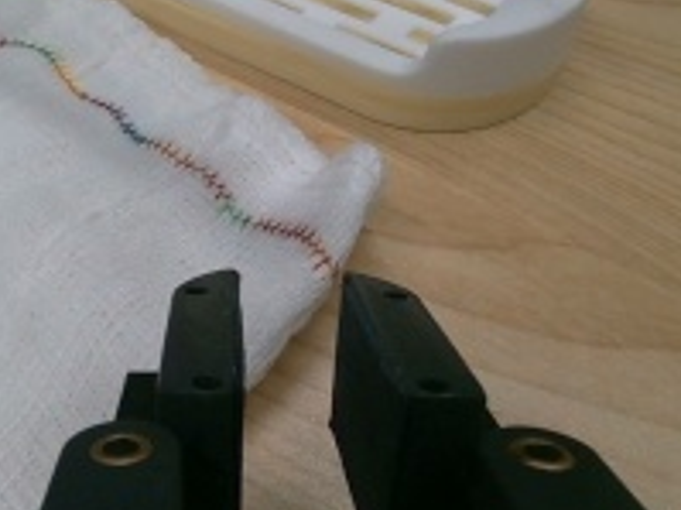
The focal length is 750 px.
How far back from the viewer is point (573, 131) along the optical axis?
7.25 inches

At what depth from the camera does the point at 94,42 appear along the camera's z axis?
18.2cm

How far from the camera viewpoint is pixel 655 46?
20.6 centimetres

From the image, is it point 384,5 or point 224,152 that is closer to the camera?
point 224,152

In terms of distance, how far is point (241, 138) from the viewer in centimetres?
16.3

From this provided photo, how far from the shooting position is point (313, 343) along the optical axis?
0.13 m

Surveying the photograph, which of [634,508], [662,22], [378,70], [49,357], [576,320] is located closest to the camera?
[634,508]

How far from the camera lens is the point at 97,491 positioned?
6.0 centimetres

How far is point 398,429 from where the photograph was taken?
0.243 feet

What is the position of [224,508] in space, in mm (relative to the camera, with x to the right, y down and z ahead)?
(-12, 26, 73)

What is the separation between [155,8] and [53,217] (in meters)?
0.08

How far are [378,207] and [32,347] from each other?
0.08 metres

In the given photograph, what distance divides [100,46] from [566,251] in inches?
4.67

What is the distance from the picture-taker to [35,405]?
0.396 ft

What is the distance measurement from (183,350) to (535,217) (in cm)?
10.7

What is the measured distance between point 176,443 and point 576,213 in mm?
122

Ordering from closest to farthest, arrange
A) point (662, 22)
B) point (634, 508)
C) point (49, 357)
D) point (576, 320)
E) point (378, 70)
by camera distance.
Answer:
1. point (634, 508)
2. point (49, 357)
3. point (576, 320)
4. point (378, 70)
5. point (662, 22)

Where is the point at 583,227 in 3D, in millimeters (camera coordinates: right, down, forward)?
(50, -5, 166)

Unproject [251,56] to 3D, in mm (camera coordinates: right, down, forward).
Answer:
(-23, -49, 189)

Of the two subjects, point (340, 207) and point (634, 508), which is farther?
point (340, 207)

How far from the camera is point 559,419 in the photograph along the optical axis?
0.14 meters
